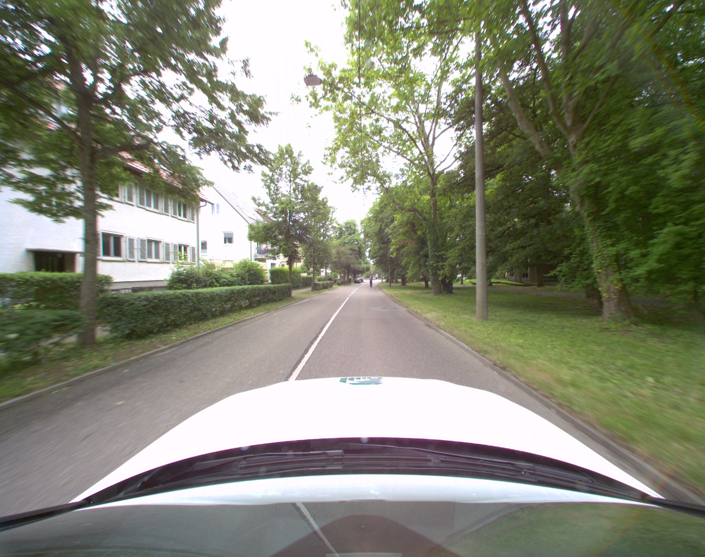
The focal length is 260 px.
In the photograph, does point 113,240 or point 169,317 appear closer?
point 169,317

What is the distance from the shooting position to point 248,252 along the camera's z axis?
2624 cm

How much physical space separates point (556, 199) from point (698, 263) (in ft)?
13.1

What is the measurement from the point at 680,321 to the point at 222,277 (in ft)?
61.7

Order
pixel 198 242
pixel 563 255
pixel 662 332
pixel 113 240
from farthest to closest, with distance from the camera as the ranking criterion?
pixel 198 242
pixel 113 240
pixel 563 255
pixel 662 332

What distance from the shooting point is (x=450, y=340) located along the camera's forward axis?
637 cm

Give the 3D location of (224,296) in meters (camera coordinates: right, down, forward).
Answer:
(-5.00, 0.73, 9.91)

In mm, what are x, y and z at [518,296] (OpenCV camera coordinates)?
(10598, 1247, 17392)

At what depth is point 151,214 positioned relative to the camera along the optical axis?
48.1 feet

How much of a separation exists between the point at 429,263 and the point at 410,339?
12927 mm

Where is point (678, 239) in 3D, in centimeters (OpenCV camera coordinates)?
(718, -83, 590)

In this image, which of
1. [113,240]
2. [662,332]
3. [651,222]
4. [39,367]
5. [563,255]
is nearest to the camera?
[39,367]

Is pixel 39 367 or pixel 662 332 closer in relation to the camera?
pixel 39 367

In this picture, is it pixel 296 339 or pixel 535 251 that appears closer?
pixel 296 339

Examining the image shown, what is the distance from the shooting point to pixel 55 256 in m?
10.2

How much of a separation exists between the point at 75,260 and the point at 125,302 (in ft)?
26.7

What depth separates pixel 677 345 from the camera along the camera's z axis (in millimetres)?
5090

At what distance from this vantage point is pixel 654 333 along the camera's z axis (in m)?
6.03

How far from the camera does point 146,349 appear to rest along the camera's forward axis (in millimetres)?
5610

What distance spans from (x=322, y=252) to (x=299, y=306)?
15.0 m

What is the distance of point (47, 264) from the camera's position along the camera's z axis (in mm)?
9973

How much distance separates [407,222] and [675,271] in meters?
15.9

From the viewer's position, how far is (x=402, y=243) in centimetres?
2131
